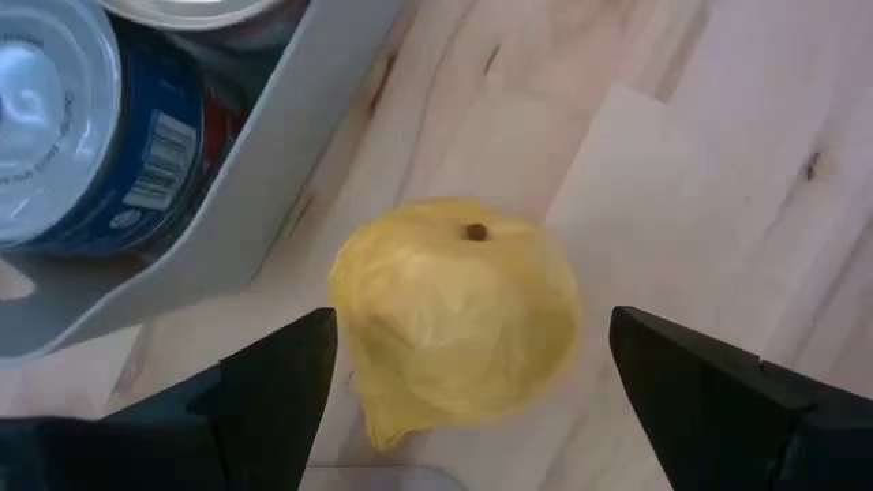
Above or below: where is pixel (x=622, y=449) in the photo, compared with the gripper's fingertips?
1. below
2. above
1
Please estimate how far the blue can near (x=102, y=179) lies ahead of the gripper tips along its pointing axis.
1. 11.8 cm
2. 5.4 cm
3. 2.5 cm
3
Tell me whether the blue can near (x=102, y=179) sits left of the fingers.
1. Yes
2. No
1
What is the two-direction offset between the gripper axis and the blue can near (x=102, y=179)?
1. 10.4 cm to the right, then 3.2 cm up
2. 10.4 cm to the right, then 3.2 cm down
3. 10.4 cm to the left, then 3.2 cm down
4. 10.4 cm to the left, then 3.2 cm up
4
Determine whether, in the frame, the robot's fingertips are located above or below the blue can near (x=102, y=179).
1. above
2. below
2
